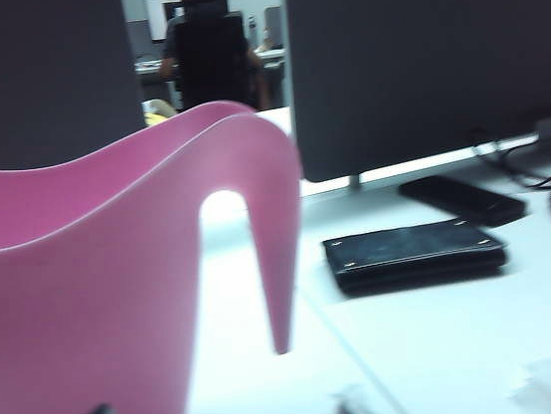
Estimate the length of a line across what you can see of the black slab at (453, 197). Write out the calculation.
Actual size ≈ 16.6 cm
Endpoints: (406, 182), (517, 218)
Size in the image = sqrt((517 - 406)^2 + (218 - 182)^2) = 117 px
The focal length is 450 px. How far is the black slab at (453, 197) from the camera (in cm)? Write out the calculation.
Depth = focal length * actual size / size in the image = 450 * 16.6 / 117 = 63.8 cm
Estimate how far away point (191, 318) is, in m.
0.242
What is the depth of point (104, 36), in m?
0.520
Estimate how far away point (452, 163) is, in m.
0.770
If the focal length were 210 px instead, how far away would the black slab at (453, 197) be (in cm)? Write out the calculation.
Depth = focal length * actual size / size in the image = 210 * 16.6 / 117 = 29.8 cm
